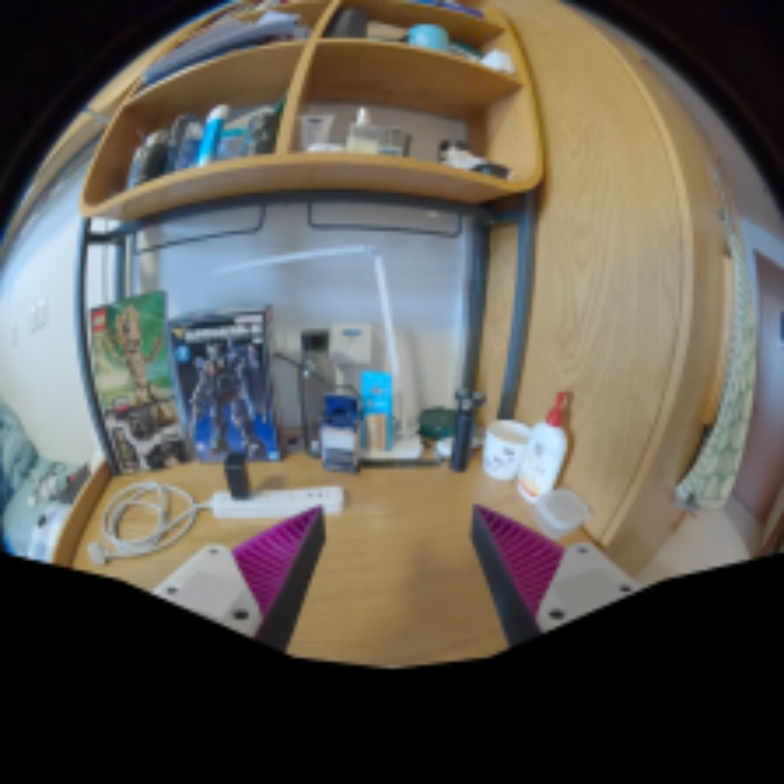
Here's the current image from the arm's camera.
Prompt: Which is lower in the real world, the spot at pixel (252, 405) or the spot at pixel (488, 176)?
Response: The spot at pixel (252, 405)

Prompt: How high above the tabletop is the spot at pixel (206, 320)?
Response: 297 mm

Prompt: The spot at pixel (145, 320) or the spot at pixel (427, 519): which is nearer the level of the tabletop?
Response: The spot at pixel (427, 519)

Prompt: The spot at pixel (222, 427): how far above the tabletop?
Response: 88 mm

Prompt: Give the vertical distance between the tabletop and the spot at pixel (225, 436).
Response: 67 mm

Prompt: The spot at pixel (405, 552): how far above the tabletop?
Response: 0 mm

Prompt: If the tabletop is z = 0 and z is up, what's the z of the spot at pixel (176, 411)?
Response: 118 mm

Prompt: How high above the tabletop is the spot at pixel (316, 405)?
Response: 120 mm

